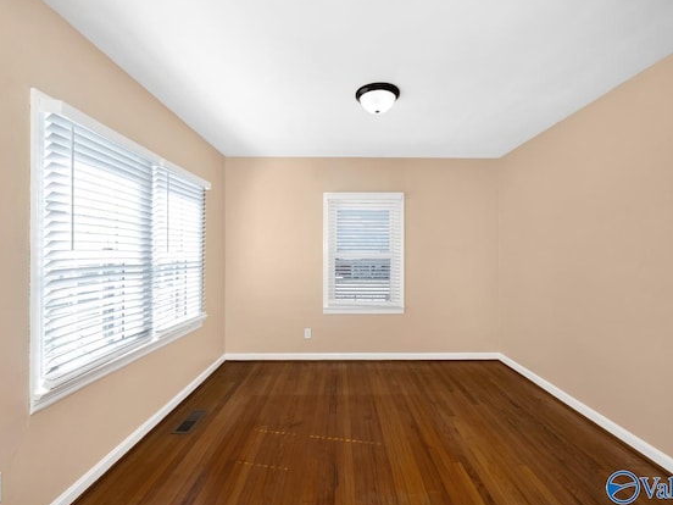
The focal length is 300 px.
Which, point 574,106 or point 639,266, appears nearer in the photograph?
point 639,266

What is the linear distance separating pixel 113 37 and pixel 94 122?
509mm

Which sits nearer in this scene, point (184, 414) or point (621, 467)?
point (621, 467)

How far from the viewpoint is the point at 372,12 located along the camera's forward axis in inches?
60.3

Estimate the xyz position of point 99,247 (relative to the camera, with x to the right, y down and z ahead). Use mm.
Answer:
(-1406, -32, 1791)

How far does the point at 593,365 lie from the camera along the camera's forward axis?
7.60 feet

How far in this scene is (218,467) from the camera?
1868 millimetres

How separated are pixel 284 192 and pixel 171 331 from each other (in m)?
2.04

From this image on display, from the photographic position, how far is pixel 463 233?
3761 millimetres

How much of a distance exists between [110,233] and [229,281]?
6.34 ft

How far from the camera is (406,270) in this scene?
375 centimetres

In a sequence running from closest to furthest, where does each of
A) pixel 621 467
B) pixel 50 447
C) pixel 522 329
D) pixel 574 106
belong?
pixel 50 447, pixel 621 467, pixel 574 106, pixel 522 329

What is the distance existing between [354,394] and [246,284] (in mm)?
1870

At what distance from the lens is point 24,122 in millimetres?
1406

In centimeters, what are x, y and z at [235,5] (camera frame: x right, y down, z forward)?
(-50, -123, 150)

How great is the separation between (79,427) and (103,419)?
17 centimetres

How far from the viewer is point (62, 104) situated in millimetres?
1514

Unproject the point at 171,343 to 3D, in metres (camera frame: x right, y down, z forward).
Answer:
(-1.42, 0.79, 2.58)

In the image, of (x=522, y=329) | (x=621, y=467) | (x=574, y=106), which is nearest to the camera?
(x=621, y=467)

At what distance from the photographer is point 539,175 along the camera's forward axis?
3.02 m

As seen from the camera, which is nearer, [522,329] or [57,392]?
[57,392]

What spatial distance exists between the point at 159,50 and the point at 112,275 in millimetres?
1412

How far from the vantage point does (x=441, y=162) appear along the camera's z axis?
3777mm
